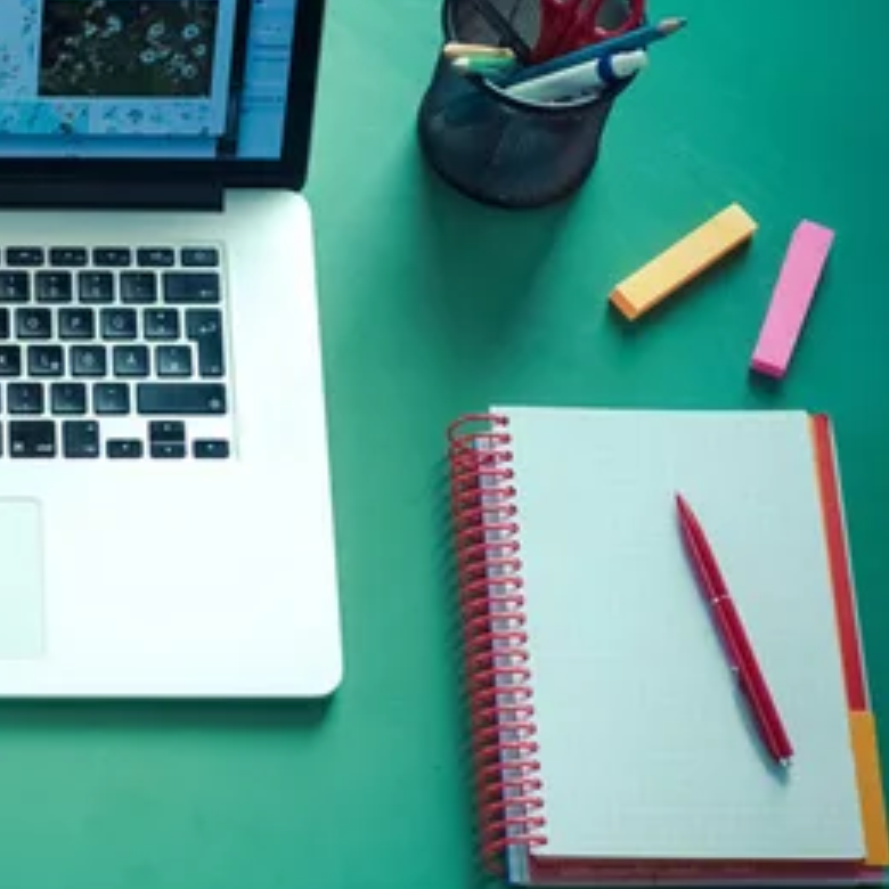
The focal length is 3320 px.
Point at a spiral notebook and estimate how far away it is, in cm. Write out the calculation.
Pixel: (651, 651)
Edge pixels: (572, 408), (743, 883)
Size in pixels = sqrt((743 - 572)^2 + (883 - 408)^2) = 505 px
True size ≈ 22.0 cm
Distance = focal length * true size / size in pixels = 3320 * 22.0 / 505 = 144.6 cm
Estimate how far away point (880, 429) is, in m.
1.511
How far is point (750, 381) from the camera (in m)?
1.517
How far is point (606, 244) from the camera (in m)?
1.544
